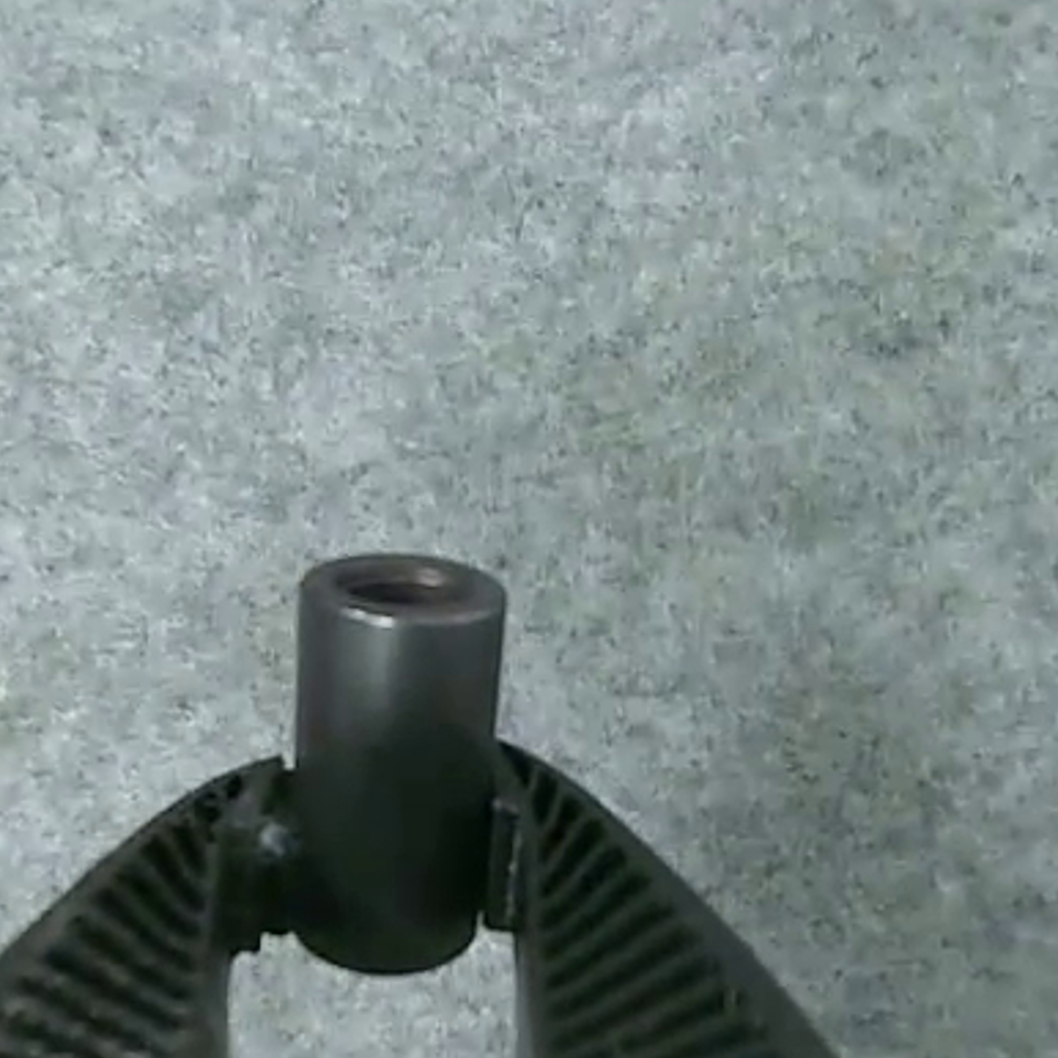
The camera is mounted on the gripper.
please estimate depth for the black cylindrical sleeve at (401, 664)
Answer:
Close to 4.3 inches.
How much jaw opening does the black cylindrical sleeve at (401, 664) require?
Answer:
0.7 inches wide.
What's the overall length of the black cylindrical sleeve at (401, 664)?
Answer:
Roughly 1.6 inches.
